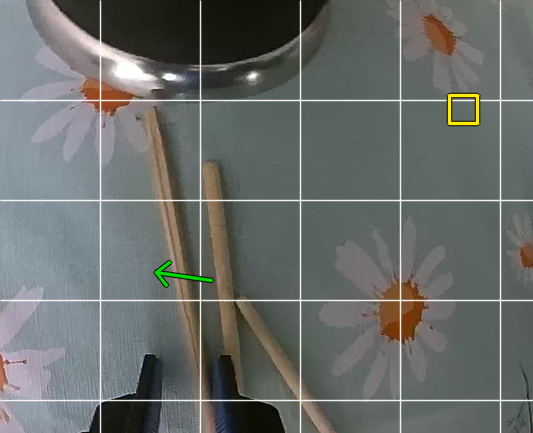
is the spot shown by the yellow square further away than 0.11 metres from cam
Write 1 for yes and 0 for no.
1
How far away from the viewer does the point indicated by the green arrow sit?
0.123 metres.
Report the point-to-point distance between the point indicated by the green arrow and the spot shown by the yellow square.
0.155 metres.
